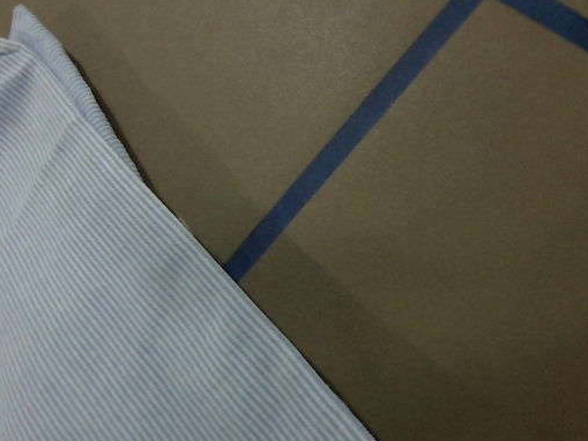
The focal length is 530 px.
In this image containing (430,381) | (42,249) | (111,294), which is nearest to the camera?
(430,381)

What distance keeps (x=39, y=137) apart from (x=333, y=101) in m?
0.146

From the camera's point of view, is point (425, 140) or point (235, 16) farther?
point (235, 16)

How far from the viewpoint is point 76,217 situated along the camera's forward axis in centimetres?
23.7

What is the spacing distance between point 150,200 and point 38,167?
7.2 centimetres

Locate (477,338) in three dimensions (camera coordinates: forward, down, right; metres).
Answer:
(0.174, 0.039, 0.060)

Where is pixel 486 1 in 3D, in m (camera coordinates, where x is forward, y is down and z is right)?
(0.196, -0.080, 0.071)

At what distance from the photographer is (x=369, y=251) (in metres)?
0.194

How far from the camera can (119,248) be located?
0.735ft

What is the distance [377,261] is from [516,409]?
65 mm

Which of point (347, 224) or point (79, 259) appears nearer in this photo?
point (347, 224)

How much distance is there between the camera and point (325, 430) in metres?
0.180

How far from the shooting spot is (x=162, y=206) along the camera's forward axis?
0.722 ft

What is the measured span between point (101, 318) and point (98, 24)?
14.8 centimetres

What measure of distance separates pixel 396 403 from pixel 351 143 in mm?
96

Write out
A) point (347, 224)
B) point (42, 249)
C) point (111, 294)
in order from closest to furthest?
point (347, 224)
point (111, 294)
point (42, 249)

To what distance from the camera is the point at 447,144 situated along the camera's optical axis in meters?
0.191

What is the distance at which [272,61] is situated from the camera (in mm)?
227

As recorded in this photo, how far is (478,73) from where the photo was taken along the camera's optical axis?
7.56 inches

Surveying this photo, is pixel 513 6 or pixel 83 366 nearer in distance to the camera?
pixel 513 6

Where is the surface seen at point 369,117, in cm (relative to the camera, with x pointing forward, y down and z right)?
(20.4, -4.0, 2.9)

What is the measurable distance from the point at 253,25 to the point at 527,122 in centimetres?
12.2

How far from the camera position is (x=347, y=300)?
193 millimetres
